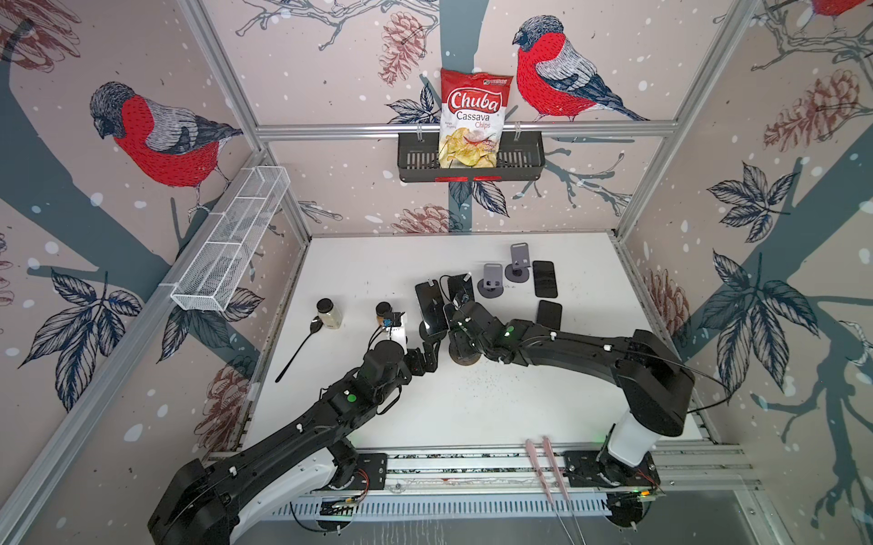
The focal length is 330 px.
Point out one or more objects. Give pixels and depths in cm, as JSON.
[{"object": "pink chopstick", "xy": [547, 445], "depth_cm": 79.5}, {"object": "base rail plate", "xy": [560, 480], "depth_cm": 71.5}]
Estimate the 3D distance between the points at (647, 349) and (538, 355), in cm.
16.7
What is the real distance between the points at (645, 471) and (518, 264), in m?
0.607
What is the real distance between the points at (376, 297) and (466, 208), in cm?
45.2
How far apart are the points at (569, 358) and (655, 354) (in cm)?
11.9
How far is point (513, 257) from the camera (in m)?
1.062
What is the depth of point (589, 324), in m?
1.000
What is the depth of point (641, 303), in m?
1.063
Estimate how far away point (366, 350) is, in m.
0.597
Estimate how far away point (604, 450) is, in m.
0.654
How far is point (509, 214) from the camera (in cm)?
123.1
